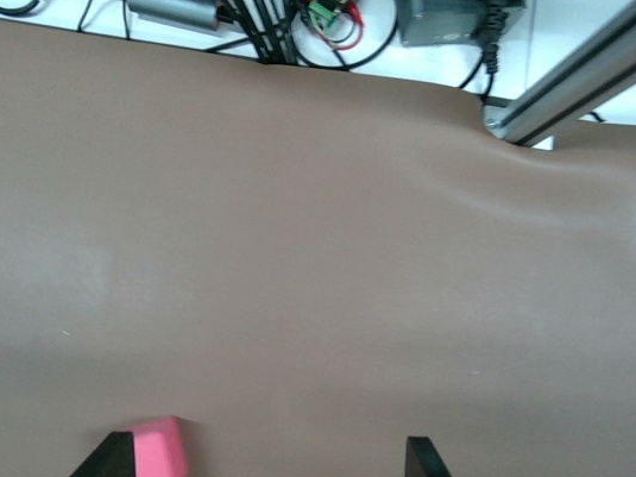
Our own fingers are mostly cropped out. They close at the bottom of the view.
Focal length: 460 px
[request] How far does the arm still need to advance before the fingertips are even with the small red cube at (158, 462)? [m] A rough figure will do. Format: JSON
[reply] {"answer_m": 0.24}
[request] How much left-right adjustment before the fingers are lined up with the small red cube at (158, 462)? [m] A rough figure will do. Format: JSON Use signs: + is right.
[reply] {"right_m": -0.12}
